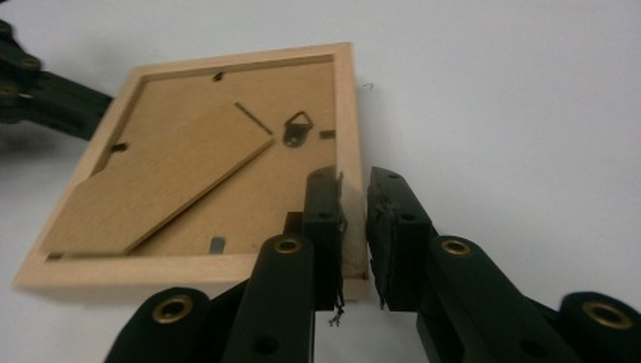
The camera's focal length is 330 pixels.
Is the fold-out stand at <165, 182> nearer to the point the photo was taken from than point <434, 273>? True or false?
False.
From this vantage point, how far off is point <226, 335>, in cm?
6.3 centimeters.
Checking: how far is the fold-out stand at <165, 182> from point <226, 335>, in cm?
6.7 centimeters.
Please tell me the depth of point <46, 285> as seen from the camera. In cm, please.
9.3 centimeters.
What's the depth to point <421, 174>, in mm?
151 millimeters.
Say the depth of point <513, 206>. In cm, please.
13.5 centimeters.
